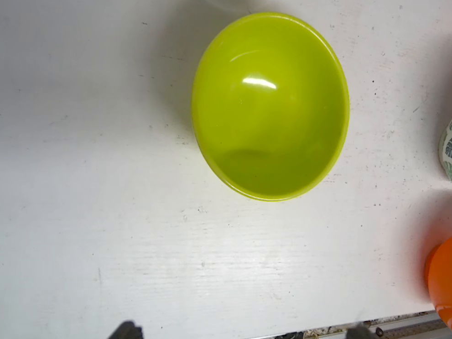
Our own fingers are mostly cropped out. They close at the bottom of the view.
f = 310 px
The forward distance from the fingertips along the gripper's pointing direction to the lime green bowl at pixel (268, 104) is 172 millimetres.
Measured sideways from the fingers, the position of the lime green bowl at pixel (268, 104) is 16 millimetres to the right.
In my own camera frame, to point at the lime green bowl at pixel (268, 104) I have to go up.
